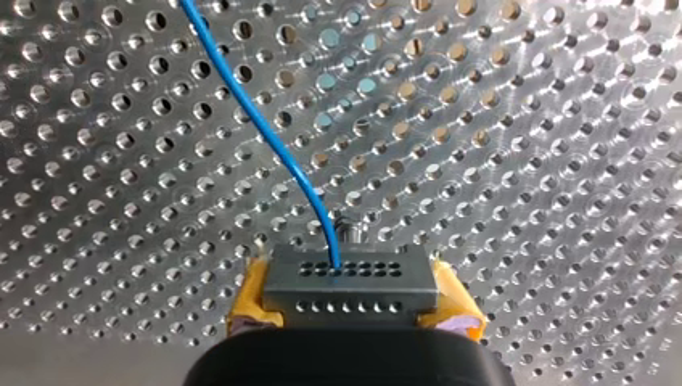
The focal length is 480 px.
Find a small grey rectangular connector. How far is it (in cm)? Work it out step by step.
Location: (375, 293)
Endpoints: (264, 285), (435, 285)
Apparent span = 435 - 264 = 171 px
True span ≈ 4.1 cm
Distance from the camera = focal length · true span / apparent span = 480 · 4.1 / 171 = 11.5 cm
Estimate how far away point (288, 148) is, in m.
0.252
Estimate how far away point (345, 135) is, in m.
0.249
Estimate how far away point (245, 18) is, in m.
0.225
